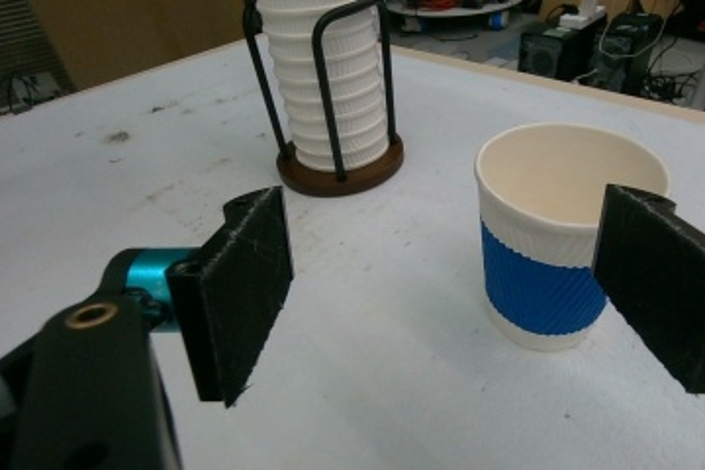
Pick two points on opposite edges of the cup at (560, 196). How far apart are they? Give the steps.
Real size ≈ 10.5 cm
Edge pixels: (492, 318), (597, 130)
Size in the image = √((597 − 492)² + (318 − 130)²) = 215 px
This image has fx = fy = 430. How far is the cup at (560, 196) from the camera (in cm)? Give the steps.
Depth = focal length × real size ÷ size in the image = 430 × 10.5 ÷ 215 = 21.0 cm
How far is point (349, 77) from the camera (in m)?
0.291
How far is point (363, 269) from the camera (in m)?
0.266
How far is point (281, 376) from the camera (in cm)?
21.2
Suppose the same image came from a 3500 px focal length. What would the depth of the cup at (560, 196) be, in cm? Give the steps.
Depth = focal length × real size ÷ size in the image = 3500 × 10.5 ÷ 215 = 170.9 cm
